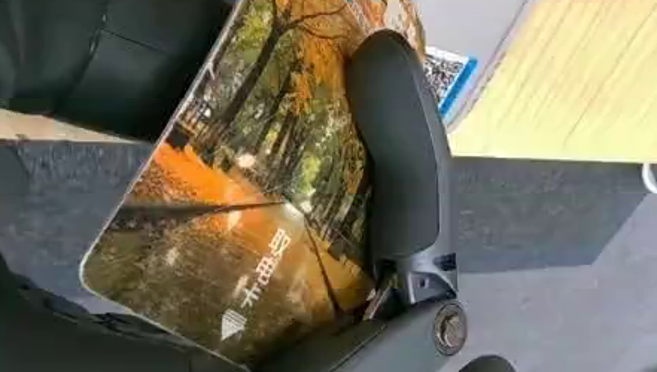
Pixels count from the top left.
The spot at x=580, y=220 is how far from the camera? 171.4cm
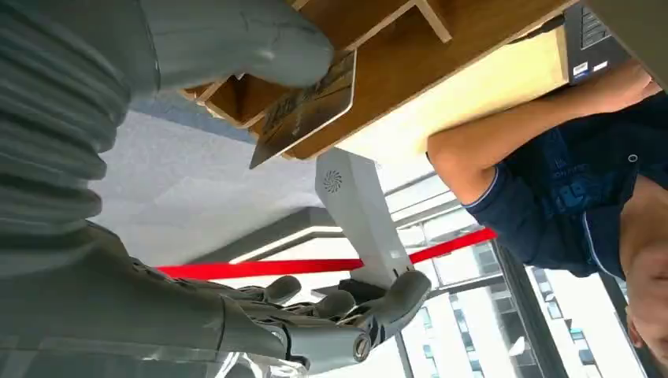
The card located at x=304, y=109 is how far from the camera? 14.2cm
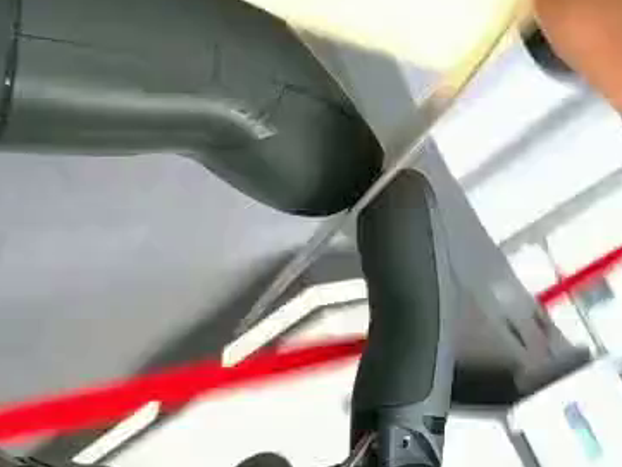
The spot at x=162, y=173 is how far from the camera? 212.8cm
